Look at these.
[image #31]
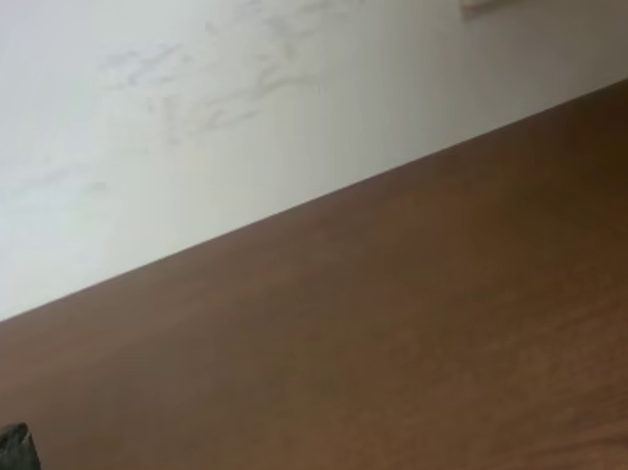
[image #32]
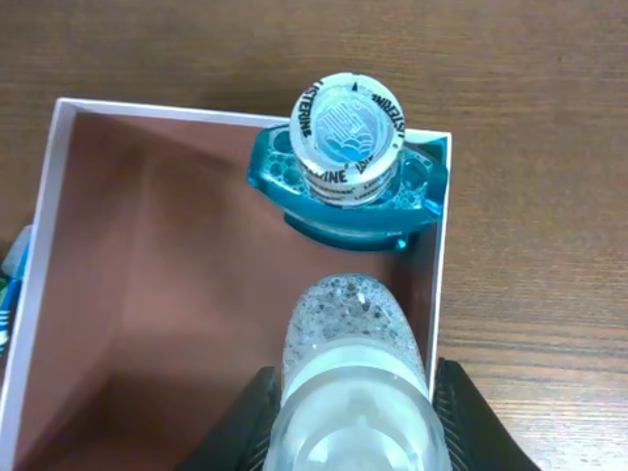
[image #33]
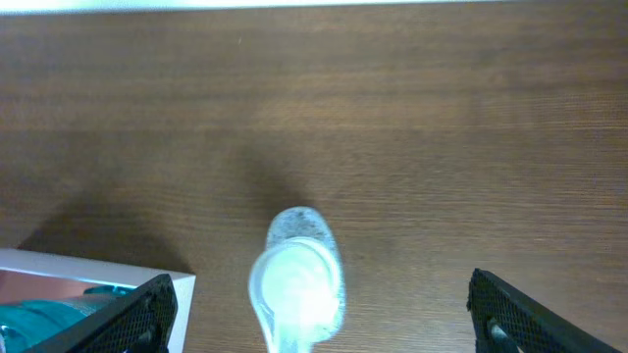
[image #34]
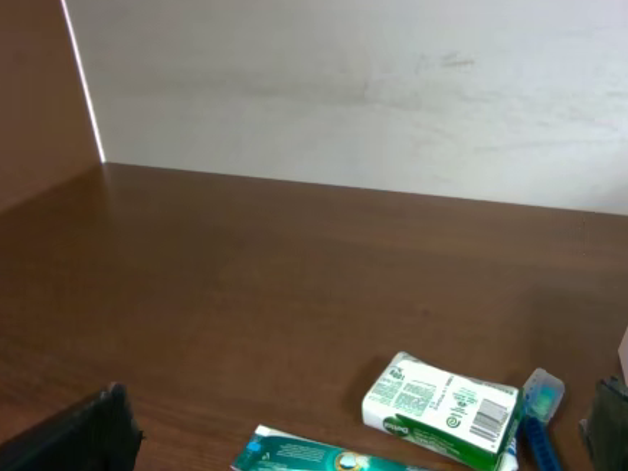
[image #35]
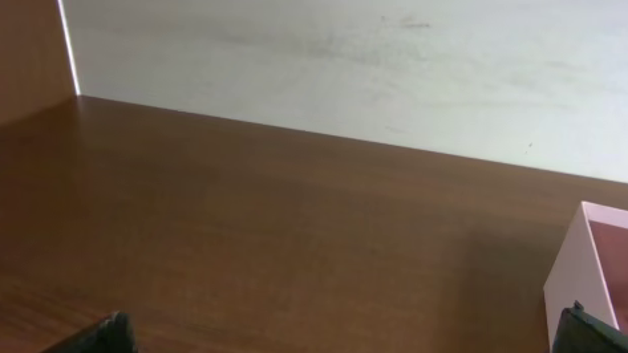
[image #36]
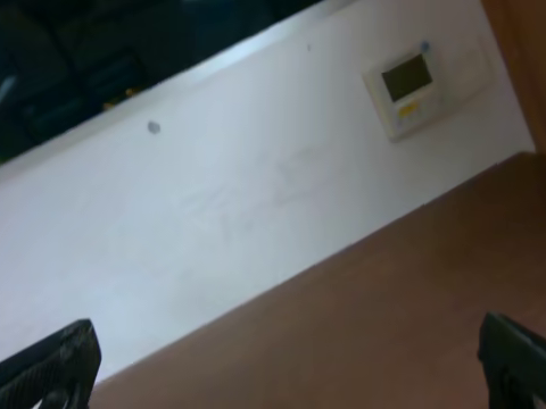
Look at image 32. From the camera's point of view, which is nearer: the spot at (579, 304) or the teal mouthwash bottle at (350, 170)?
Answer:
the teal mouthwash bottle at (350, 170)
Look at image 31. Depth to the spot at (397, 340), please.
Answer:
390 mm
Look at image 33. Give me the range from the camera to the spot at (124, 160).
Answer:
329 mm
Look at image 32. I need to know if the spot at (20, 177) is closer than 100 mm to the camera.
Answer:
nope
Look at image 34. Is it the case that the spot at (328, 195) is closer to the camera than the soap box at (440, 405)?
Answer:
nope
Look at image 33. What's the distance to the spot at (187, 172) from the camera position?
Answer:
321 mm
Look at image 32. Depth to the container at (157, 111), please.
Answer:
213 mm
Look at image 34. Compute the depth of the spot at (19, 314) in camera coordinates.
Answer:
423 mm
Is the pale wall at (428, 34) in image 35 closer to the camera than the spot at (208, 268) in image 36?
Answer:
yep
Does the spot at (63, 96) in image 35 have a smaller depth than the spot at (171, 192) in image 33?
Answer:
nope
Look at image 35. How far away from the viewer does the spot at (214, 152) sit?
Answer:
578 mm
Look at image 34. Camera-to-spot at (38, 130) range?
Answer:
645 mm
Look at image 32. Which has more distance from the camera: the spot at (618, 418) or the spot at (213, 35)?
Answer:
the spot at (213, 35)
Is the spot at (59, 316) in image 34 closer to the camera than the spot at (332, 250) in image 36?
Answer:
yep
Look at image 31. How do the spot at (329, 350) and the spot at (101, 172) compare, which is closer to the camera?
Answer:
the spot at (329, 350)
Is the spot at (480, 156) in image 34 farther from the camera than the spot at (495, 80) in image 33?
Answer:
yep
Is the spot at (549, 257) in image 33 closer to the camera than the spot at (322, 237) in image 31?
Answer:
yep
